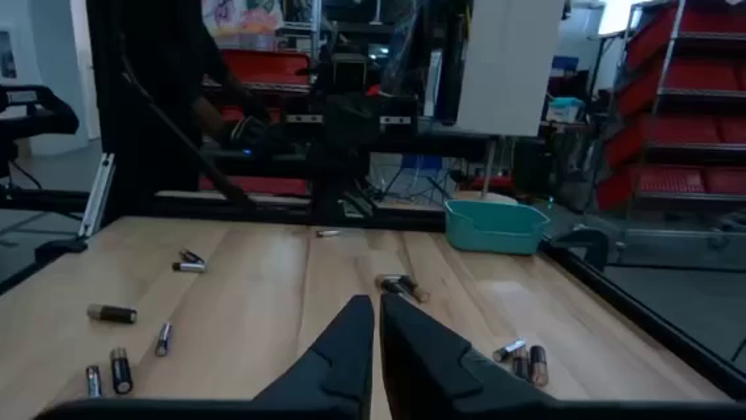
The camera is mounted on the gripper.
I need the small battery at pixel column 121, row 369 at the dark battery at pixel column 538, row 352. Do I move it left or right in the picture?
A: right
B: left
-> A
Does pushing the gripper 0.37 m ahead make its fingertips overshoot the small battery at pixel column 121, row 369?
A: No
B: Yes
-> B
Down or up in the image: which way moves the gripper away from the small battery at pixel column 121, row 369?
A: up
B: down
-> A
